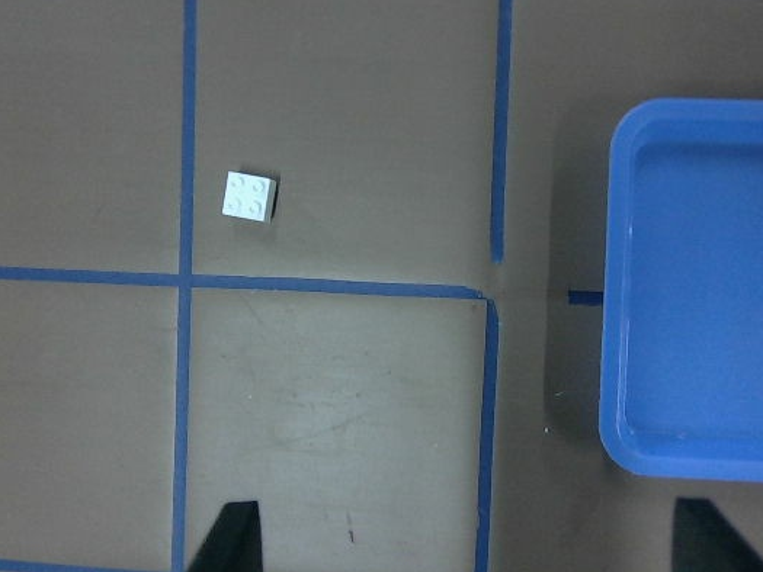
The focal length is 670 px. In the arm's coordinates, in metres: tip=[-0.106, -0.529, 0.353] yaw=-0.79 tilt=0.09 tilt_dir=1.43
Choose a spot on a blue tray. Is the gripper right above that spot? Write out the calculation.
Blue tray: pixel (741, 343)
Spot straight below the gripper: (460, 324)
Error right in the image ≈ 0.209 m
Error up in the image ≈ -0.015 m
Image right, in the arm's axes = (cos(yaw), sin(yaw)) = (cos(-0.79), sin(-0.79)) = (0.704, -0.710)
Image up, in the arm's axes = (-sin(yaw), cos(yaw)) = (0.710, 0.704)
Move = error right × image right + error up × image up = 0.209 × (0.704, -0.710) + (-0.015) × (0.710, 0.704) = (0.136, -0.159) m
Goal = tip + move = (-0.106, -0.529) + (0.136, -0.159) = (0.030, -0.688) m
Distance to move = √(0.136² + (-0.159)²) = 0.209 m
Lined up (within 0.02 m)? 0.209 ≥ 0.02, so no
